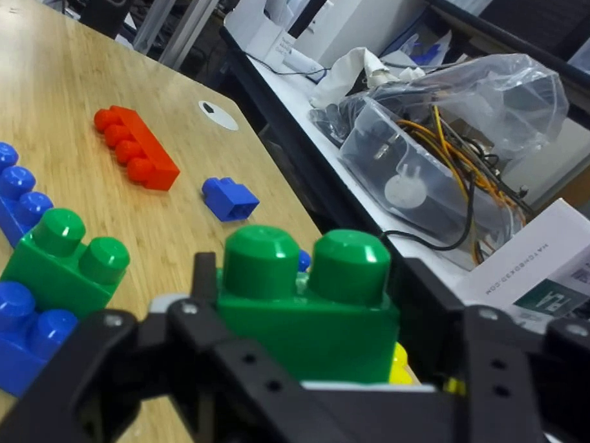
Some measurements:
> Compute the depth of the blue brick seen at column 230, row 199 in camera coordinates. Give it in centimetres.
59.1 centimetres
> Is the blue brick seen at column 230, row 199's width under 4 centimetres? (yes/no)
No
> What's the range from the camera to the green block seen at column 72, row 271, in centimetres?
27.5 centimetres
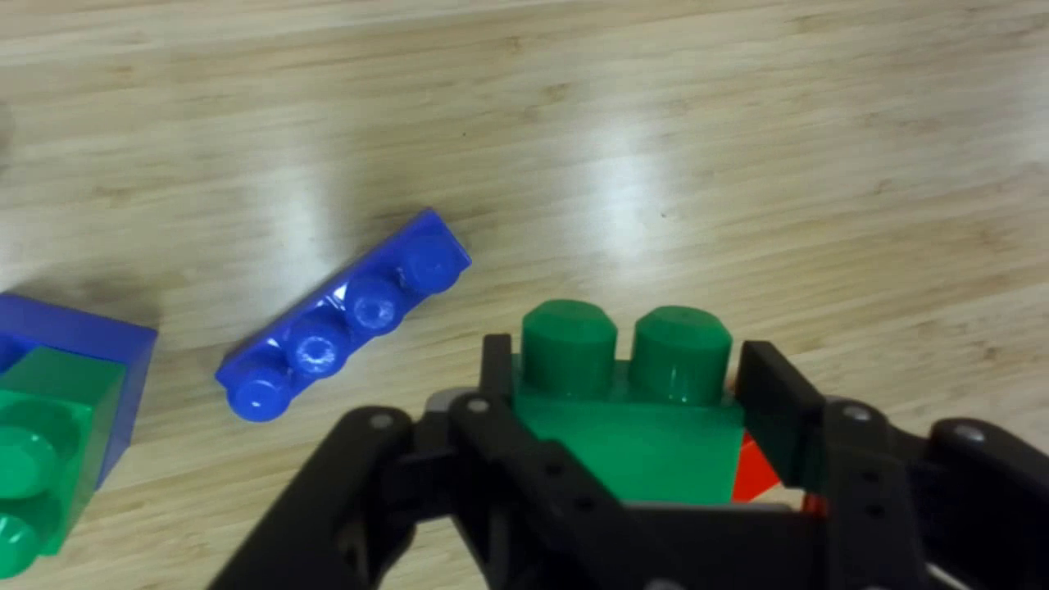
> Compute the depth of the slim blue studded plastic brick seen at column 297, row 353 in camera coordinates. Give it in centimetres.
26.7 centimetres
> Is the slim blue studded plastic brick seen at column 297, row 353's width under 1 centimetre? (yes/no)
No
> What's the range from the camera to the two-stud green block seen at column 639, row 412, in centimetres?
16.4 centimetres
